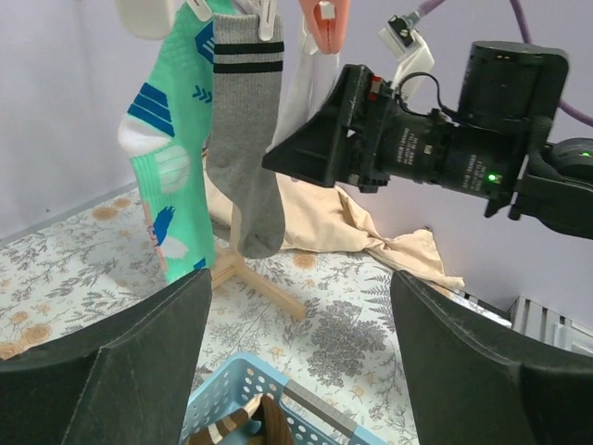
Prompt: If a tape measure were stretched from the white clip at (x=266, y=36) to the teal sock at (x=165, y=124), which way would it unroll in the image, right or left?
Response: left

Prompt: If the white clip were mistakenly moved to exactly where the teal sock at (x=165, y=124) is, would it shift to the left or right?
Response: left

